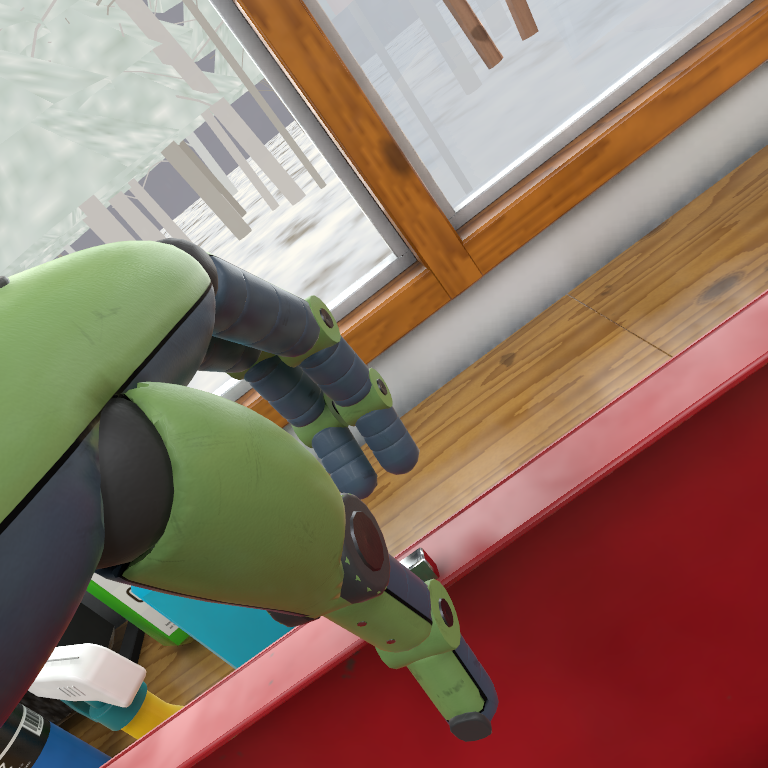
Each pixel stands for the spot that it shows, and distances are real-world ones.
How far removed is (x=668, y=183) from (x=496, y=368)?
362 millimetres

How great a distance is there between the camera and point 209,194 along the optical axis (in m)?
9.53

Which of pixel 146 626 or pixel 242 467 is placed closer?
pixel 242 467

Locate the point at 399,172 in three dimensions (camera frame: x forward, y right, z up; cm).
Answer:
(79.3, 2.0, 26.8)

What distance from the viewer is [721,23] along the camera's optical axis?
84.6 cm

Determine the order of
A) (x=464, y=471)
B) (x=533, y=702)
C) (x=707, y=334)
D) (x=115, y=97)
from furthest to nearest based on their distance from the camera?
(x=115, y=97) > (x=464, y=471) > (x=533, y=702) > (x=707, y=334)

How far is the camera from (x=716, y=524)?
0.696 ft

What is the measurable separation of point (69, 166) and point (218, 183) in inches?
207.05

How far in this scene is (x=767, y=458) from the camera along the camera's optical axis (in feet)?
0.68

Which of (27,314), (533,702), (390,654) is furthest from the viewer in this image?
(533,702)

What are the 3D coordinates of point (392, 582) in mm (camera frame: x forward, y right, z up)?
(132, 2, -42)

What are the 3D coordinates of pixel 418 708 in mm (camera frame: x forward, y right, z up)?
(223, 12, -116)

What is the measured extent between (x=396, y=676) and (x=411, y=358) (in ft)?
2.35

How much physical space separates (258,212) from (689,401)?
11595 mm

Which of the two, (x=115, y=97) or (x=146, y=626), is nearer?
(x=146, y=626)

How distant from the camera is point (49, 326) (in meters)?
0.08

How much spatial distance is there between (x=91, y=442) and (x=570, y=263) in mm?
907

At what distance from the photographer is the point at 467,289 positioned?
2.932 feet

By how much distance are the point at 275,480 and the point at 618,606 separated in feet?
0.57

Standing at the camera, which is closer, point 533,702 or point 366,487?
point 366,487

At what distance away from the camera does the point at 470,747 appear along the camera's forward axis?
0.753 ft

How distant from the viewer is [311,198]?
8.60 metres

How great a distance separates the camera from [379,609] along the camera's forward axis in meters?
0.13
